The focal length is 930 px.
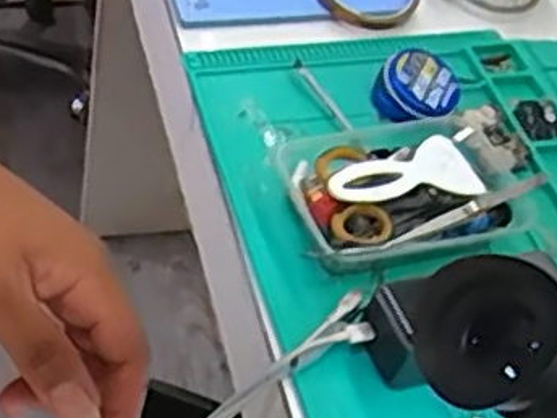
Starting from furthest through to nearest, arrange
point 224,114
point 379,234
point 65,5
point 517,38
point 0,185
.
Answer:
point 65,5 > point 517,38 > point 224,114 > point 379,234 > point 0,185

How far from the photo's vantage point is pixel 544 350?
31.7 centimetres

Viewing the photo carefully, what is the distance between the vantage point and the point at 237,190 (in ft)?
2.314

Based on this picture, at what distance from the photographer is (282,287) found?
669 millimetres

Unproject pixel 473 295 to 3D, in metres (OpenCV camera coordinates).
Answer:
(0.062, 0.029, 0.325)

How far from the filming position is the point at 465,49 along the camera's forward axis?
850 millimetres

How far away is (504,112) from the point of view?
0.823 metres

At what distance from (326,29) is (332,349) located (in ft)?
1.057

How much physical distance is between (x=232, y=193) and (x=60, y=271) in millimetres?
348

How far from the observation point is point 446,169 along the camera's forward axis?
720mm

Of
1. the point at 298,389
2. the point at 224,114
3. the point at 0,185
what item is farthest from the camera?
the point at 224,114

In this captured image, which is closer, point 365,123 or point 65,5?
point 365,123

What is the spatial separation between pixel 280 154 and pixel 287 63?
118 mm

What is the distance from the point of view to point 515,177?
0.746 meters

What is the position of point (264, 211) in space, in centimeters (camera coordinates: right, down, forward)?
(-1.2, 0.2, 70.5)

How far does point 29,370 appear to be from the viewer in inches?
14.03

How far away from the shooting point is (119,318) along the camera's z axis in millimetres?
372

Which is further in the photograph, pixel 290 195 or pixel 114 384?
pixel 290 195

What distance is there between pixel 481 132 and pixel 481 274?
1.564 ft

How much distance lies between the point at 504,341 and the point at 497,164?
45.6cm

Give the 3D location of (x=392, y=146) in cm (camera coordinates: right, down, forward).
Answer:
(8.3, -4.7, 73.6)

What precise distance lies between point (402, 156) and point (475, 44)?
203mm

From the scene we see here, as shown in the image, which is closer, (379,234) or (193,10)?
(379,234)
